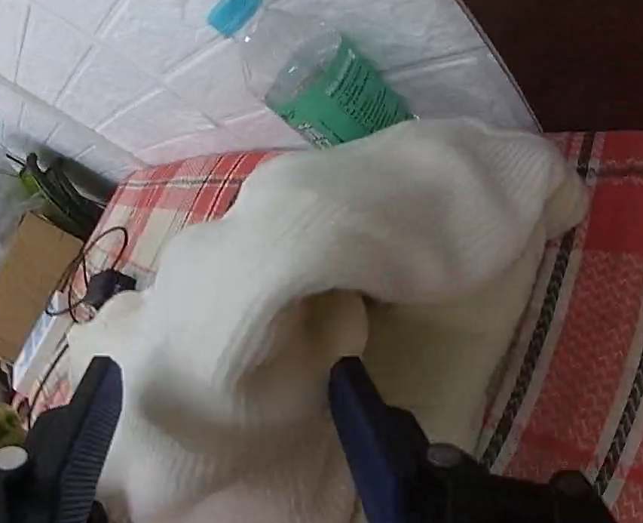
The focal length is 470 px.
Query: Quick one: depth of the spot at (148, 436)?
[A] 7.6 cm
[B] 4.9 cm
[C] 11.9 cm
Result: [C]
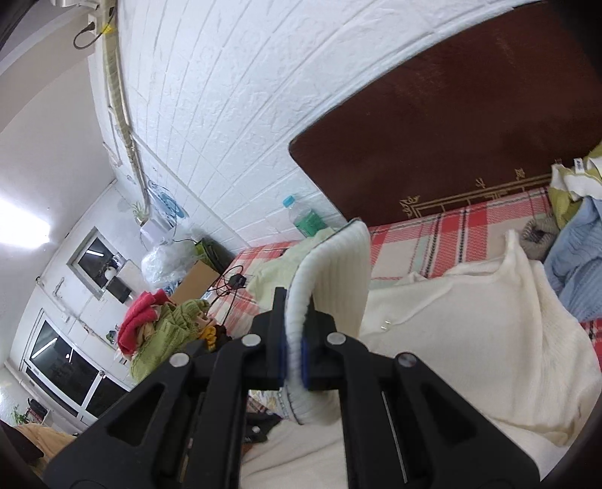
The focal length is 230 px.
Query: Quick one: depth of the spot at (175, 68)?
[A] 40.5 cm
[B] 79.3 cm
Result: [A]
